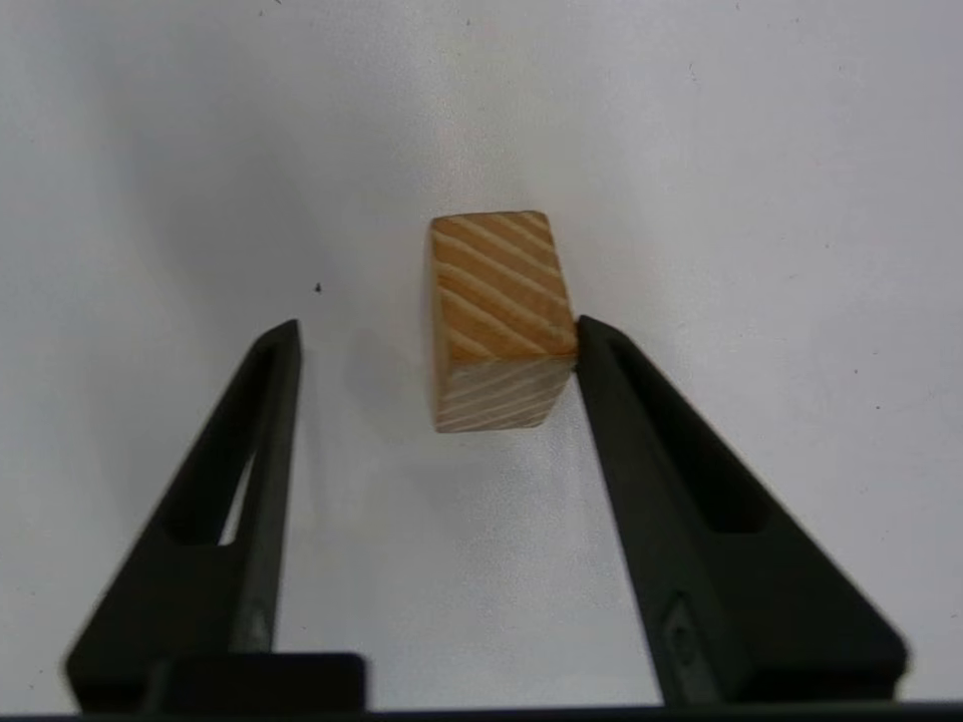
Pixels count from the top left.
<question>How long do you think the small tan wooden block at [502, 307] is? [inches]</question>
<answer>Approximately 1.9 inches.</answer>
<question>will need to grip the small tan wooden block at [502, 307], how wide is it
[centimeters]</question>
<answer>Somewhere near 2.6 centimeters.</answer>
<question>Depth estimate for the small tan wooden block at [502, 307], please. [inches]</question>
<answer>4.8 inches from the camera.</answer>
